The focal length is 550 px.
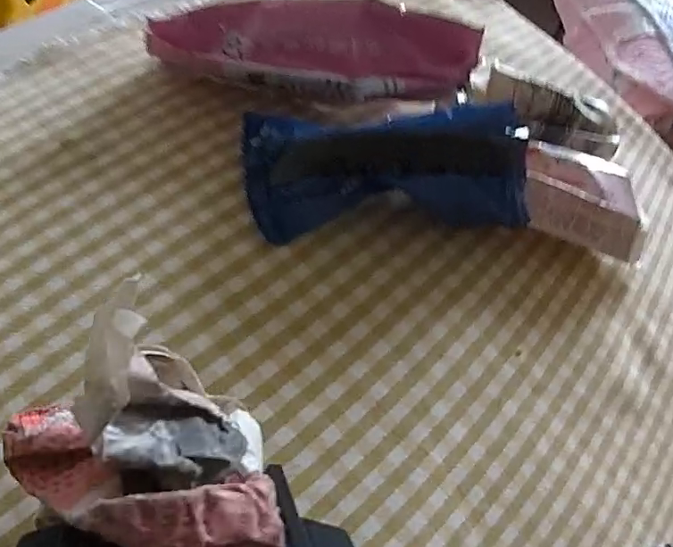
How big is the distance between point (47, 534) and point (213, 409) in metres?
0.04

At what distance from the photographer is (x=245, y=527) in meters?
0.08

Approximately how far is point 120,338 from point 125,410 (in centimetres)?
1.3

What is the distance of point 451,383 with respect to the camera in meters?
0.20

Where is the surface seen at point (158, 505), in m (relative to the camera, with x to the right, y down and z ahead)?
(-0.026, 0.036, 0.076)

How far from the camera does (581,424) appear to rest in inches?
8.14

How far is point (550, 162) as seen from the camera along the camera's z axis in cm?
24.1

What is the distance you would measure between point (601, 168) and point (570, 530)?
0.545 feet

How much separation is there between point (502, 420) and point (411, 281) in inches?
2.51

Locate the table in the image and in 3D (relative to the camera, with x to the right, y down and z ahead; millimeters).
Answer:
[411,337], at (28, 23, 201)

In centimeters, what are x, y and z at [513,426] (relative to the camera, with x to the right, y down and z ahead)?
(6.9, 5.4, 19.5)

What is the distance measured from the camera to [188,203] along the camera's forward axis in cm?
20.6

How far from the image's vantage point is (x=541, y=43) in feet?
1.29

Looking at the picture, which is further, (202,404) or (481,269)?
(481,269)

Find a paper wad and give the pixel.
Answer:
(162, 490)

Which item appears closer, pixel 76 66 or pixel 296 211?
pixel 296 211

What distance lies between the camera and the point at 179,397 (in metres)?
0.09

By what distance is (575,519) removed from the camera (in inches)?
7.19
